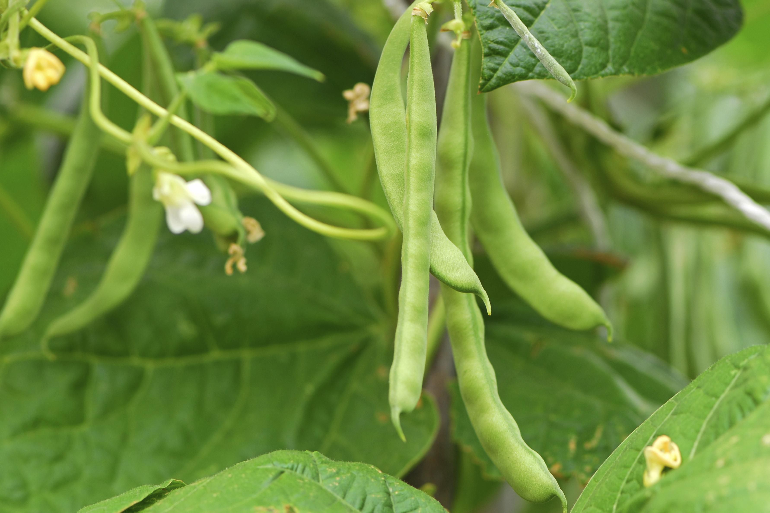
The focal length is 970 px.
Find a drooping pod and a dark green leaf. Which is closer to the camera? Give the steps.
Drooping pod: at (416, 227), depth: about 28.4 cm
Dark green leaf: at (261, 59), depth: about 36.4 cm
Comparison: 28.4 < 36.4
Closer to the camera: drooping pod
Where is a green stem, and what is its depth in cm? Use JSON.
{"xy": [202, 138], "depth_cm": 34.1}
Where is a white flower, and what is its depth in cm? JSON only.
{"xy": [181, 201], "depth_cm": 32.8}
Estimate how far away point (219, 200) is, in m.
0.36
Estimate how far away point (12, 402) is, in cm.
41.1
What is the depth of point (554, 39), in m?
0.31
